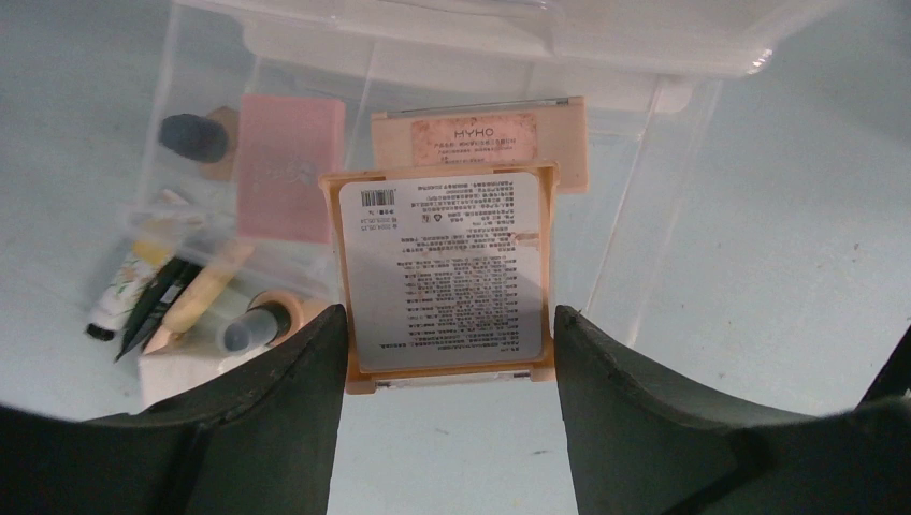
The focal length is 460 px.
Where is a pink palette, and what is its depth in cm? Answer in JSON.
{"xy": [288, 161], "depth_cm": 23.4}
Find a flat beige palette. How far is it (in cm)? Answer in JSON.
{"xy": [446, 274], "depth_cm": 14.1}
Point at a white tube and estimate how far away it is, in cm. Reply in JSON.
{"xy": [134, 274], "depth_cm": 31.5}
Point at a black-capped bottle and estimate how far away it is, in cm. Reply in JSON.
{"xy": [198, 137], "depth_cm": 23.5}
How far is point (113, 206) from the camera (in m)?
0.333
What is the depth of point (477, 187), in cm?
13.5
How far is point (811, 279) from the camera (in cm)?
30.3
